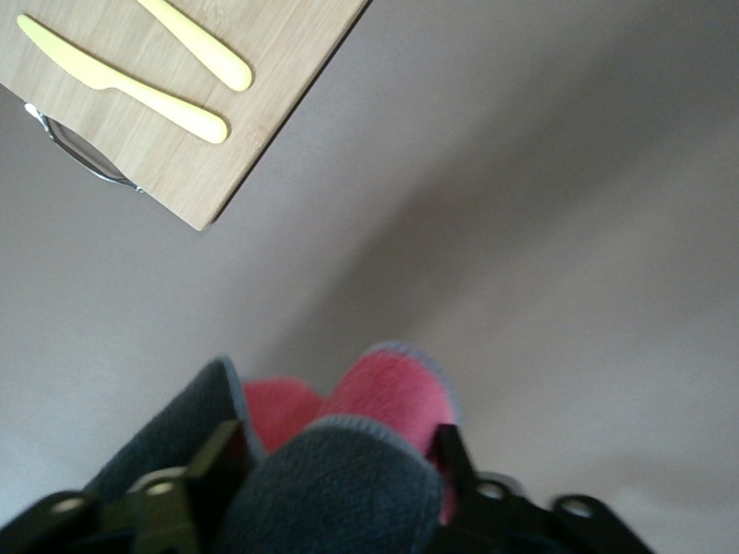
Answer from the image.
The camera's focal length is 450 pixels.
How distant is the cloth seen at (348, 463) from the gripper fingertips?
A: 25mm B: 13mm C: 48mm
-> C
